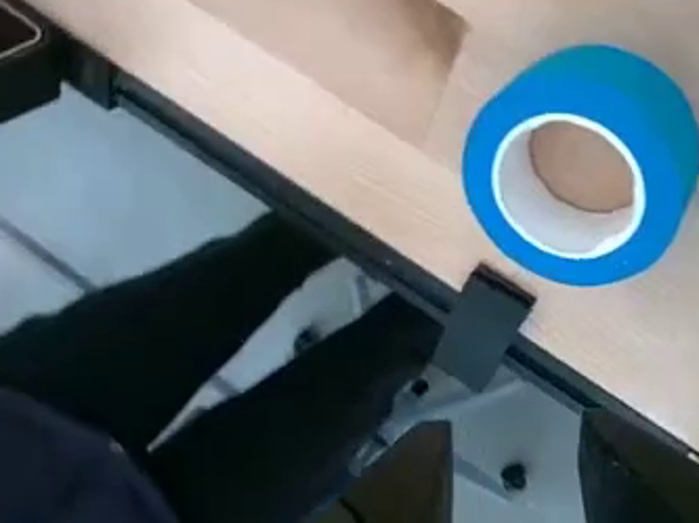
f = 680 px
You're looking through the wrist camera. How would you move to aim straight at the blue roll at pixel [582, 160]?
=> 3.0cm to the right, 2.9cm up
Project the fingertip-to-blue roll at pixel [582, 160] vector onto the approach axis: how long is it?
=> ~11.5cm
